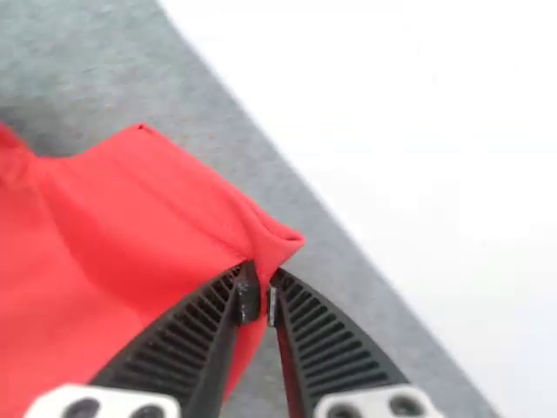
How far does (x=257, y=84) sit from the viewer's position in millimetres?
435

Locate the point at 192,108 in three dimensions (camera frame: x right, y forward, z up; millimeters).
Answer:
(-97, 403, 104)

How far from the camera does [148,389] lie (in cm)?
8.0

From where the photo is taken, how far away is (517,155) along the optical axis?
37.2 cm

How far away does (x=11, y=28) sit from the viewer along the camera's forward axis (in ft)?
1.093

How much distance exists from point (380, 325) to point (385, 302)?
28mm

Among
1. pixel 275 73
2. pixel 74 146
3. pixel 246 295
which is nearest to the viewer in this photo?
pixel 246 295

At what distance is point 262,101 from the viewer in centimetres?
43.9

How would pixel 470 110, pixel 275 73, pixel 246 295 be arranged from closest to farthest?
pixel 246 295 → pixel 470 110 → pixel 275 73

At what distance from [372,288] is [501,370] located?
0.619ft

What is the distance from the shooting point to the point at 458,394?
463 millimetres

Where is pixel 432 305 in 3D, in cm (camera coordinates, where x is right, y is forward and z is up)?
(17.1, 46.0, -11.2)

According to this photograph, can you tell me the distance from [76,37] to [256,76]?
17.5 cm

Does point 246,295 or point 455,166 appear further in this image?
point 455,166

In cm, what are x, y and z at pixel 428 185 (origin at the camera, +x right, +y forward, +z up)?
(14.8, 41.0, 2.5)

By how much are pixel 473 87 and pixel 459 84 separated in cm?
1.2

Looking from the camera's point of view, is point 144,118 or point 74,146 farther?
point 144,118

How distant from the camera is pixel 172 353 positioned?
0.089 m

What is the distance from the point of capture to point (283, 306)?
113mm

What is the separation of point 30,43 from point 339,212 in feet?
1.105

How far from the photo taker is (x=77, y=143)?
33.2cm

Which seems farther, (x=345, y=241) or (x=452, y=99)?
(x=345, y=241)

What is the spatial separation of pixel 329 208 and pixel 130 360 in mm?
378
